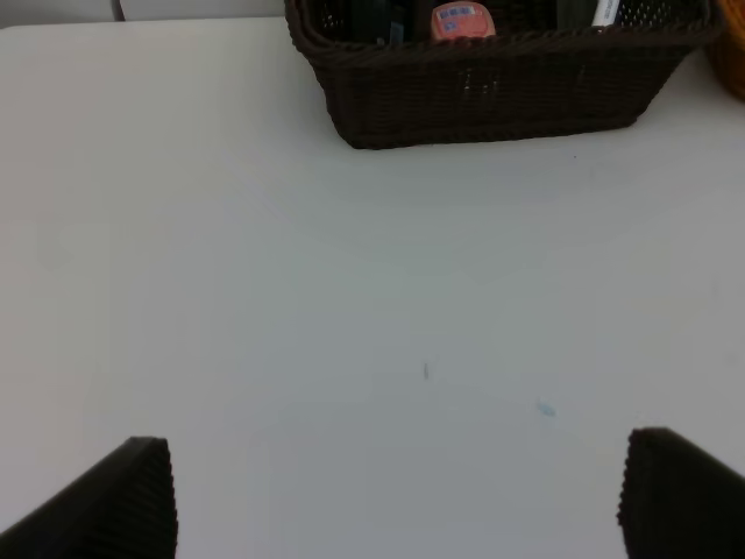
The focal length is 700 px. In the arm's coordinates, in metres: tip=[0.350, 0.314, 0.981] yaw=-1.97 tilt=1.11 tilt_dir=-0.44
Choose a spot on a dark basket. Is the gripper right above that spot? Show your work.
Dark basket: pixel (488, 86)
Going straight down, the gripper lands: below the picture
Error right in the picture ≈ 0.059 m
Error up in the picture ≈ 0.241 m
Picture right, in the arm's axes = (cos(yaw), sin(yaw)) = (cos(-1.97), sin(-1.97)) = (-0.389, -0.921)
Picture up, in the arm's axes = (-sin(yaw), cos(yaw)) = (0.921, -0.389)
Move = error right × picture right + error up × picture up = 0.059 × (-0.389, -0.921) + 0.241 × (0.921, -0.389) = (0.199, -0.148) m
Goal = tip + move = (0.350, 0.314) + (0.199, -0.148) = (0.549, 0.166) m
Length of the move = √(0.199² + (-0.148)²) = 0.248 m
Lined up (within 0.02 m)? 0.248 ≥ 0.02, so no
